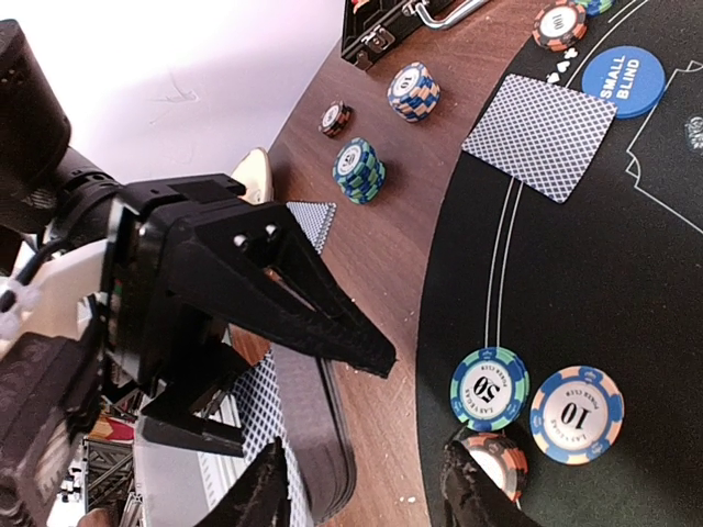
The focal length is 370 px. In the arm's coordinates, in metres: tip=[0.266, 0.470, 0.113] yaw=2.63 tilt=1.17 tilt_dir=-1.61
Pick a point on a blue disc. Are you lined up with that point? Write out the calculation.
Blue disc: at (626, 76)
Spot straight below the gripper: (362, 460)
Offset right in the picture ≈ 0.120 m
Offset up in the picture ≈ 0.154 m
Picture right, in the arm's axes = (cos(yaw), sin(yaw)) = (cos(2.63), sin(2.63)) = (-0.872, 0.490)
Picture up, in the arm's axes = (-sin(yaw), cos(yaw)) = (-0.490, -0.872)
Move = offset right * picture right + offset up * picture up = 0.120 * (-0.872, 0.490) + 0.154 * (-0.490, -0.872) = (-0.180, -0.075) m
Goal = tip + move = (0.266, 0.470) + (-0.180, -0.075) = (0.086, 0.395) m
Distance to move = sqrt((-0.180)^2 + (-0.075)^2) = 0.195 m
Lined up (within 0.02 m)? 0.195 >= 0.02, so no
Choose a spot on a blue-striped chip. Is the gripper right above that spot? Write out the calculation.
Blue-striped chip: at (489, 390)
Spot straight below the gripper: (362, 460)
Offset right in the picture ≈ -0.004 m
Offset up in the picture ≈ 0.028 m
Picture right, in the arm's axes = (cos(yaw), sin(yaw)) = (cos(2.63), sin(2.63)) = (-0.872, 0.490)
Picture up, in the arm's axes = (-sin(yaw), cos(yaw)) = (-0.490, -0.872)
Move = offset right * picture right + offset up * picture up = -0.004 * (-0.872, 0.490) + 0.028 * (-0.490, -0.872) = (-0.010, -0.026) m
Goal = tip + move = (0.266, 0.470) + (-0.010, -0.026) = (0.256, 0.444) m
Distance to move = sqrt((-0.010)^2 + (-0.026)^2) = 0.028 m
Lined up (within 0.02 m)? 0.028 >= 0.02, so no
